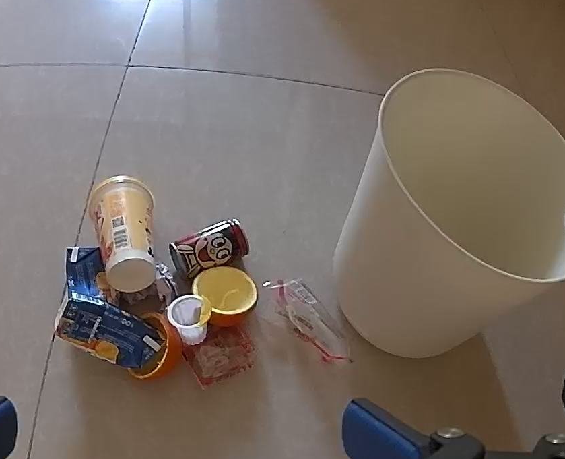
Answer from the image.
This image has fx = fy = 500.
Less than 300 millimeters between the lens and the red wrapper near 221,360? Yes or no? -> no
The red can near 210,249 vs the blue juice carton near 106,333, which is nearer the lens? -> the blue juice carton
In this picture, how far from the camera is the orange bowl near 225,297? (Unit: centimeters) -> 55.8 centimeters
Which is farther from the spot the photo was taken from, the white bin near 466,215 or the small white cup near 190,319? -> the white bin
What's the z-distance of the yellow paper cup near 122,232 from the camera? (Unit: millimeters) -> 517 millimeters
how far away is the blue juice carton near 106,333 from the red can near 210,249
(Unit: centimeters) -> 15.6 centimeters
